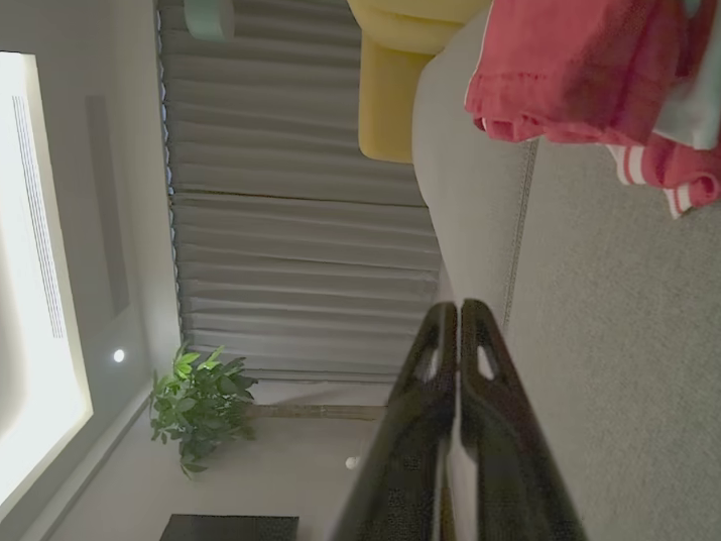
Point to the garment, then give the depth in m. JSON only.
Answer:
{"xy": [614, 26], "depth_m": 0.128}

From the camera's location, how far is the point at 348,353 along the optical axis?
4.23 meters

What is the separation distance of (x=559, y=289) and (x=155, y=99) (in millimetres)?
3786

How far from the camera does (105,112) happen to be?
3.52m

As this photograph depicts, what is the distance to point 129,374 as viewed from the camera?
4015 millimetres

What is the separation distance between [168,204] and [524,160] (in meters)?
3.64

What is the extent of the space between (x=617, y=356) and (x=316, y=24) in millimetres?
3643

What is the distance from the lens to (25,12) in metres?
2.75

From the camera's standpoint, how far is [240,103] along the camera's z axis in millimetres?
3636

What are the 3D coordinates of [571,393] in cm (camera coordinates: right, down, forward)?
(11.2, 6.6, 25.1)

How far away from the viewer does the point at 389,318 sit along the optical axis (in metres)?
4.10

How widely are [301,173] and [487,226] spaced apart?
3237mm

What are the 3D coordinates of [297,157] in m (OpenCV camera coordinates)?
(-0.434, -0.809, 3.725)

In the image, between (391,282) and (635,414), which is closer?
(635,414)

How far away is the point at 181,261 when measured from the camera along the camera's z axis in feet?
13.34

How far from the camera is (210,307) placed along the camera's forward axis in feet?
13.70

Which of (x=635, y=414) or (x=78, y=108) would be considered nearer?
(x=635, y=414)

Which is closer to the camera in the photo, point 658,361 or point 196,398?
point 658,361
